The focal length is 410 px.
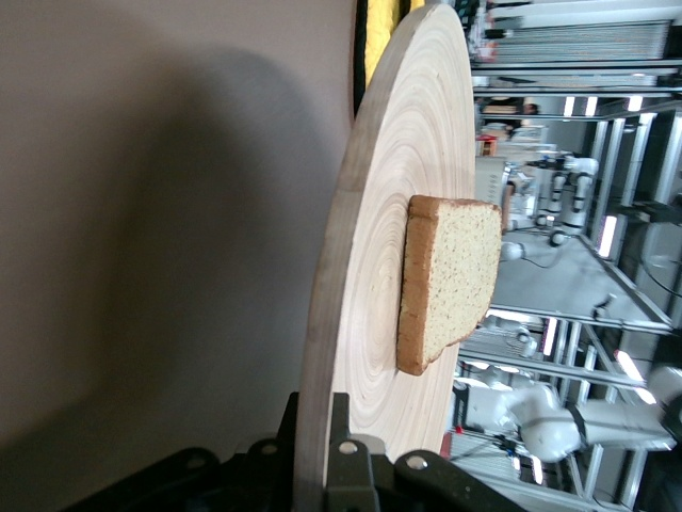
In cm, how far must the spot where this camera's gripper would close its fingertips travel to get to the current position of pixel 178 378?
6.8

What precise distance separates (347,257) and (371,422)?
0.425 feet

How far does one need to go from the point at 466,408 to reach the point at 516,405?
134 millimetres

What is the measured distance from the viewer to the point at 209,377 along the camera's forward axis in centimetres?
20.8

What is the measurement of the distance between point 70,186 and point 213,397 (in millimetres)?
130

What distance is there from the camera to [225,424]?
0.228m

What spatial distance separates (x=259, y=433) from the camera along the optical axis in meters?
0.270

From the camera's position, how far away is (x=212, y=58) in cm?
18.3

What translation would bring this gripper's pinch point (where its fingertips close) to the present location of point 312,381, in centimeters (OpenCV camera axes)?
(0.3, -3.5, -7.0)

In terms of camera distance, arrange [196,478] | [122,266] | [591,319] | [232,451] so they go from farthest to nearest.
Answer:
[591,319]
[232,451]
[122,266]
[196,478]

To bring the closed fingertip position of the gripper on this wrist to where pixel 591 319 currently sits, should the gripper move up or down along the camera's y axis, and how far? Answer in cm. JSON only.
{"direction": "down", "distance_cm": 26.3}

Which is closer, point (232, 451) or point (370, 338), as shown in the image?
point (370, 338)

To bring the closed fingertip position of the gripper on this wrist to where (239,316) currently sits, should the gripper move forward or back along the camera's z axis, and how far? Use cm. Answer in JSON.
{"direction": "forward", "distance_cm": 6.6}

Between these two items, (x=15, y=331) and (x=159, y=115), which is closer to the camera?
(x=15, y=331)

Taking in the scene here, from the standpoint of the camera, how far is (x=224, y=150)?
19.9 centimetres

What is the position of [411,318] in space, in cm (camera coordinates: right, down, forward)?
(3.5, 3.0, 21.4)

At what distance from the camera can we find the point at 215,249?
20.2 centimetres

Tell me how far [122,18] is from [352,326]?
137 mm

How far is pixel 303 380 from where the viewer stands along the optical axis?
9.6cm

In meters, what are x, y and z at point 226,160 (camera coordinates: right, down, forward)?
(-0.058, -0.049, 0.202)

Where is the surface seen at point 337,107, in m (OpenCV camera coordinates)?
(-0.006, -0.127, 0.341)

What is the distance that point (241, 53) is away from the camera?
20.4cm

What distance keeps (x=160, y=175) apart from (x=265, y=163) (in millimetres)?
85

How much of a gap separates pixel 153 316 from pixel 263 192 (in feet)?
0.331

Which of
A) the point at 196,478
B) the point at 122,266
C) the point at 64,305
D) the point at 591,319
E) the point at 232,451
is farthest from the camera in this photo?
the point at 591,319

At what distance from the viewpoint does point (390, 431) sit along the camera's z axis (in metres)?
0.228

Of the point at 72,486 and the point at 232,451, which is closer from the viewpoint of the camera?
the point at 72,486
